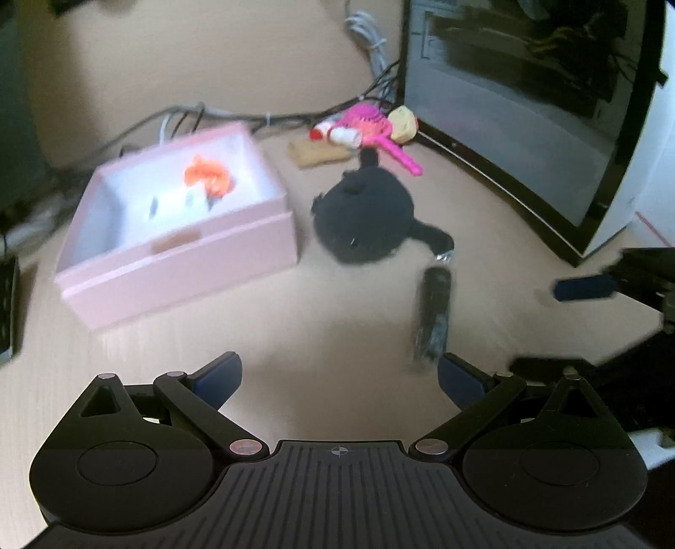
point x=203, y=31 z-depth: 30.5 centimeters
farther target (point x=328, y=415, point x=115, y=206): Point x=115, y=206
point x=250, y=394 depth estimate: 18.7 centimeters
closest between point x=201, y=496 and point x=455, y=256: Point x=201, y=496
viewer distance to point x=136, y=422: 6.2 centimeters
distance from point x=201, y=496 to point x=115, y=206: 39.1 centimeters
